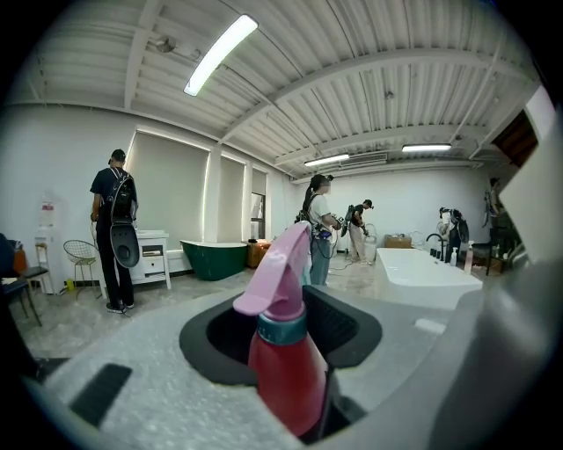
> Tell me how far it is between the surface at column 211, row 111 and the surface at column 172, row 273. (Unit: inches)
117.6 inches
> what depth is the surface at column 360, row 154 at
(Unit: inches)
118.1 inches
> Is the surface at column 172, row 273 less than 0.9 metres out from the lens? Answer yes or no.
no
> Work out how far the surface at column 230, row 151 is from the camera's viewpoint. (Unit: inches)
112.5 inches
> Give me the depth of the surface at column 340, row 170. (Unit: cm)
376.2 centimetres
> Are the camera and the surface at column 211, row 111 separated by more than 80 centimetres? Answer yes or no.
yes
